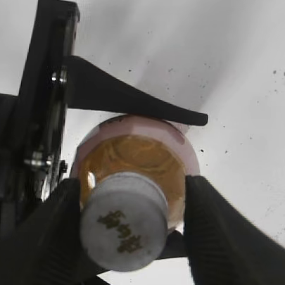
**How far is the cap at (x=124, y=222) from the end of the gripper fingers in cm? Number only.**
1.8

